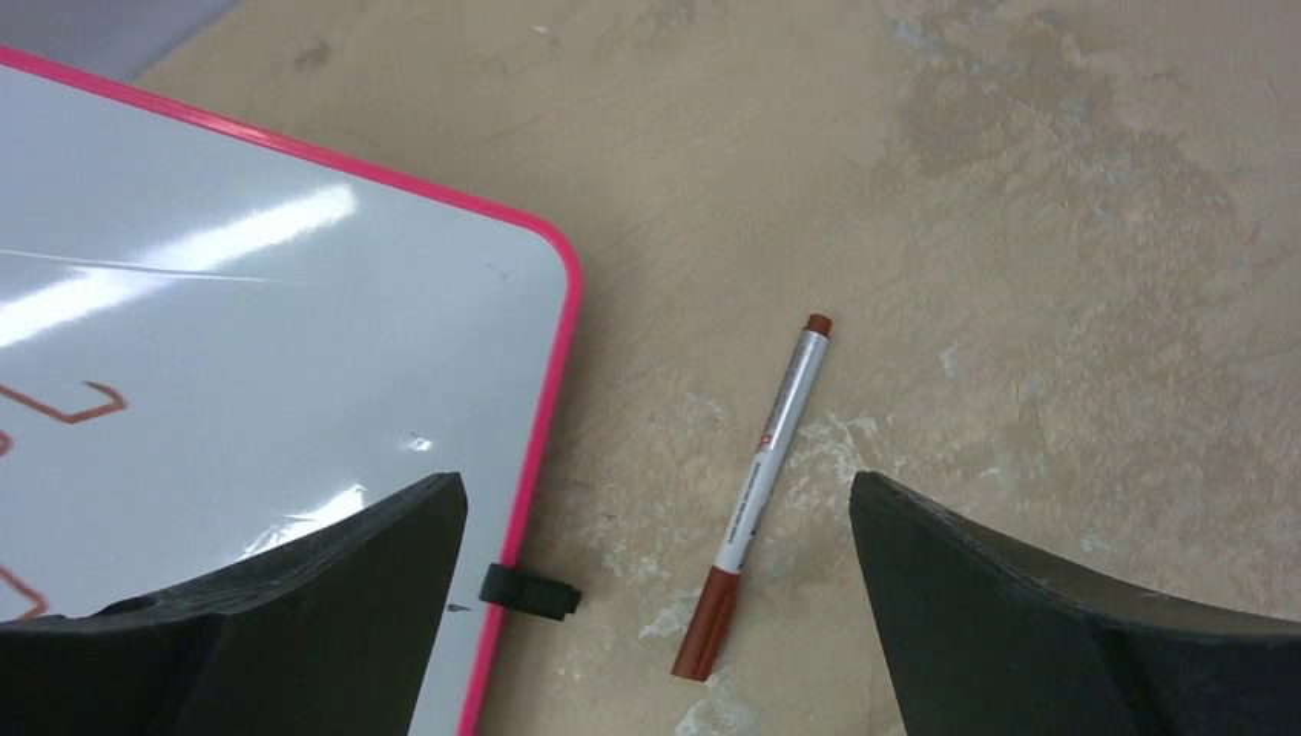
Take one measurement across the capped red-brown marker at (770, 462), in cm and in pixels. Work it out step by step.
True size ≈ 14.1 cm
Endpoints: (689, 679), (826, 317)
Size in the image = sqrt((826 - 689)^2 + (679 - 317)^2) = 387 px
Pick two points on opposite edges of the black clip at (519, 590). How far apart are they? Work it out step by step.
True size ≈ 3.4 cm
Endpoints: (486, 579), (576, 609)
Size in the image = sqrt((576 - 486)^2 + (609 - 579)^2) = 95 px
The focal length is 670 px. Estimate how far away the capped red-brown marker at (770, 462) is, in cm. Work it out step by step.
Distance from the camera = focal length * true size / size in the image = 670 * 14.1 / 387 = 24.4 cm
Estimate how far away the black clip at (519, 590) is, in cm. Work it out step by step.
Distance from the camera = focal length * true size / size in the image = 670 * 3.4 / 95 = 24.0 cm
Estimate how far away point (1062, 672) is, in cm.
7.0
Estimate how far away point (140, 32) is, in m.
0.41
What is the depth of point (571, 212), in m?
0.30
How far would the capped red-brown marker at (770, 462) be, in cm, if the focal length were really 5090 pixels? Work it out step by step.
Distance from the camera = focal length * true size / size in the image = 5090 * 14.1 / 387 = 185.4 cm
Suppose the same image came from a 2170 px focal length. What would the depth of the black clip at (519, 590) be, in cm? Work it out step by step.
Distance from the camera = focal length * true size / size in the image = 2170 * 3.4 / 95 = 77.7 cm
